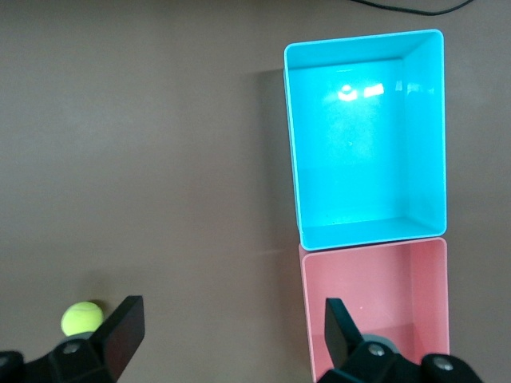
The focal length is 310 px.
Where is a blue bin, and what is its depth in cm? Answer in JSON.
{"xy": [364, 96], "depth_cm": 55.9}
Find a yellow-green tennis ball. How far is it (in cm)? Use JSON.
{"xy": [82, 317], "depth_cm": 55.9}
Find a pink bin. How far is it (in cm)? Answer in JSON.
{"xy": [391, 285], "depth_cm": 61.0}
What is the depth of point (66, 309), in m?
0.607
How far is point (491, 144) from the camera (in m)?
0.575
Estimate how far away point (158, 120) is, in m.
0.559
